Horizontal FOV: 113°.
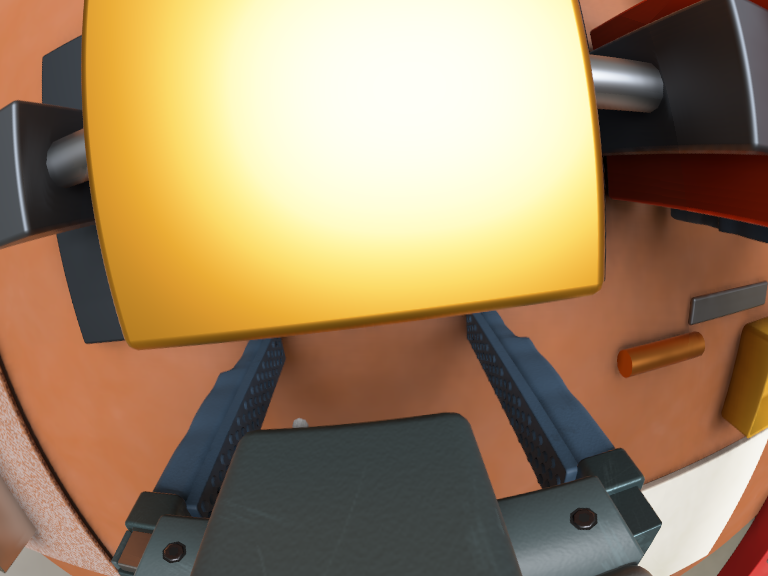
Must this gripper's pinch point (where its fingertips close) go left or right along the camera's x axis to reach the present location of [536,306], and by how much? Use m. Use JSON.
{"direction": "right", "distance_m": 0.079}

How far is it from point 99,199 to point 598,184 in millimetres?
56

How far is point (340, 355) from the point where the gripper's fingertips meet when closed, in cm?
2.6

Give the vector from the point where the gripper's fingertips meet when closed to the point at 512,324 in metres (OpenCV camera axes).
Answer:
(0.067, -0.001, 0.015)

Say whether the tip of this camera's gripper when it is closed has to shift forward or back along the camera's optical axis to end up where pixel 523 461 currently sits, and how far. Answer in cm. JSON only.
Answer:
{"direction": "forward", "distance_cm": 4.0}

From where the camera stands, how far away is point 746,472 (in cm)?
23.0

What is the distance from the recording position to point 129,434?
0.638ft

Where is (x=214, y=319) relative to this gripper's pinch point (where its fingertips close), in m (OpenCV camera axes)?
(-0.014, -0.016, -0.127)

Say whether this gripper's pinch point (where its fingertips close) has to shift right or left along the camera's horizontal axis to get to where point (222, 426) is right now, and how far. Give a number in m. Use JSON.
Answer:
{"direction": "left", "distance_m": 0.041}

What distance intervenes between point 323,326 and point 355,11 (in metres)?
0.03

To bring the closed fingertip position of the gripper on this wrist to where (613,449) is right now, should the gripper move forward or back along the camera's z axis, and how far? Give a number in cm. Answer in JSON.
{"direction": "back", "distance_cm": 9.7}

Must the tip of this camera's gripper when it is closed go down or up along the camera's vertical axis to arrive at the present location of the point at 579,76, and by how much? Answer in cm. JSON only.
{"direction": "up", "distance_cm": 4.2}

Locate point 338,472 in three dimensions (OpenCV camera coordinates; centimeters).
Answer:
(-0.5, 2.1, 4.0)

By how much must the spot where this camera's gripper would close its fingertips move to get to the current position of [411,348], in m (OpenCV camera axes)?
(0.018, 0.010, 0.016)

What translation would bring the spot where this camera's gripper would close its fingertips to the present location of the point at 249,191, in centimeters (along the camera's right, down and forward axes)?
(-0.9, -2.9, -13.1)

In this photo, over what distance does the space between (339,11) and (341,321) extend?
0.03 m

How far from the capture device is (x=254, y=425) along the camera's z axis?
11.6 centimetres

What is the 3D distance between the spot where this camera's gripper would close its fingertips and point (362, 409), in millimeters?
50

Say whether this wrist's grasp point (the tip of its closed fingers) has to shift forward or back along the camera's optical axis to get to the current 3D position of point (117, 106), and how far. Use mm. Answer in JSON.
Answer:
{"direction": "back", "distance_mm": 135}

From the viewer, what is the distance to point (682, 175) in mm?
102
